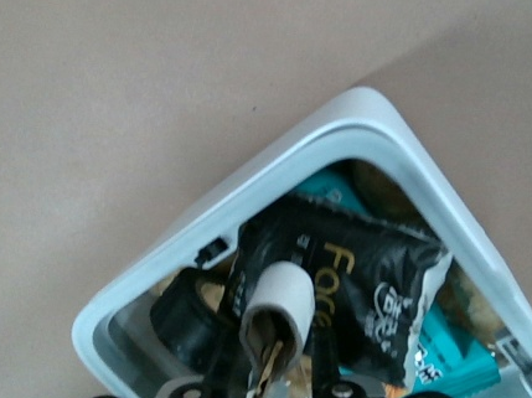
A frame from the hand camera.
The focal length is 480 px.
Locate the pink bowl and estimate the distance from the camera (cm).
not visible
At which pixel can you see a teal packet, and how far away, in cm?
(456,358), 18 cm
Point to a black printed packet, then give the depth in cm.
(370,277), 15 cm
